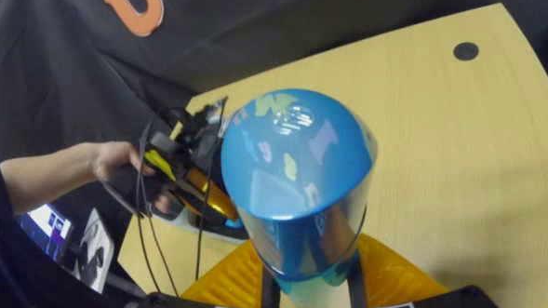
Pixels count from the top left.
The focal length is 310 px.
pixel x=359, y=285 further than 0.2 m from cam
Yes or no? no
How far do you reckon pixel x=469, y=58 is from pixel x=371, y=7 in m? 0.283 m
In this image, is pixel x=210, y=6 over 1.3 m away from the camera? Yes or no? no
